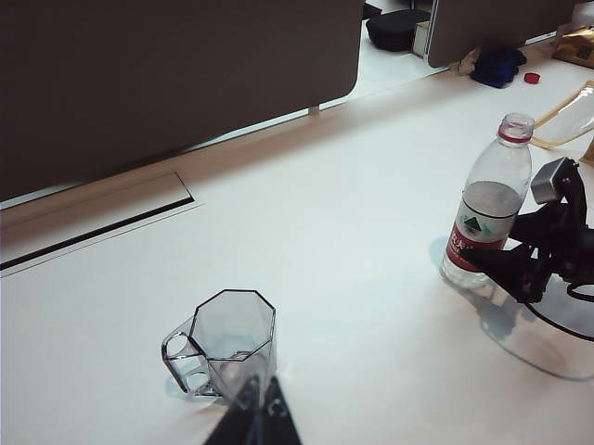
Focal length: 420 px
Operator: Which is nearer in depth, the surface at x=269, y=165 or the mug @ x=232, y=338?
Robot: the mug @ x=232, y=338
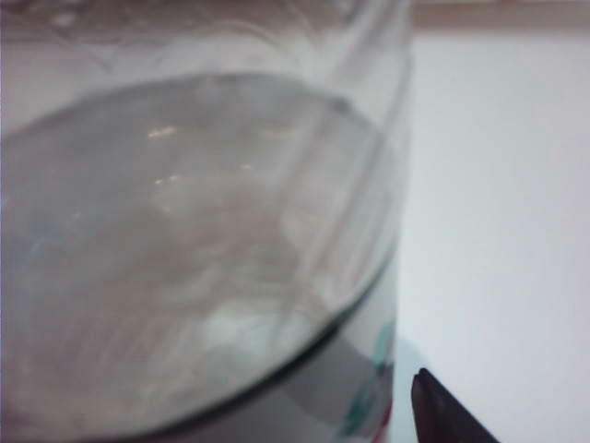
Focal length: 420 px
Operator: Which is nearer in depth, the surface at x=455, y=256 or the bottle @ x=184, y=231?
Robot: the surface at x=455, y=256
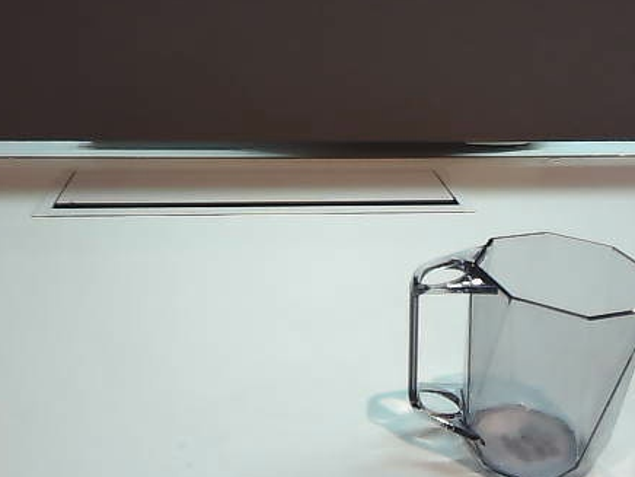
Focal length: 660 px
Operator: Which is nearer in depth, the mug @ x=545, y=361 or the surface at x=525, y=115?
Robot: the mug @ x=545, y=361
